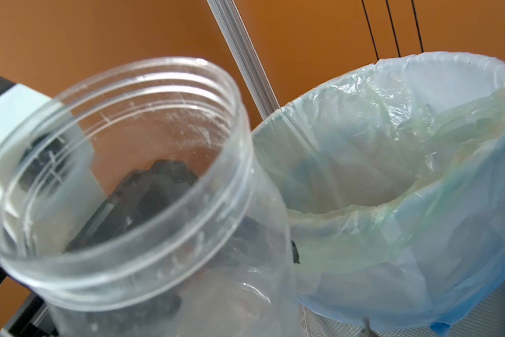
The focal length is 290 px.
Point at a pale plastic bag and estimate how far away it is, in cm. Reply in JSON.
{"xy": [464, 240], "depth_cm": 19.8}
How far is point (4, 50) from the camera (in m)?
0.57
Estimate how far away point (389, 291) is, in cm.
22.6
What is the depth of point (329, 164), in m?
0.43
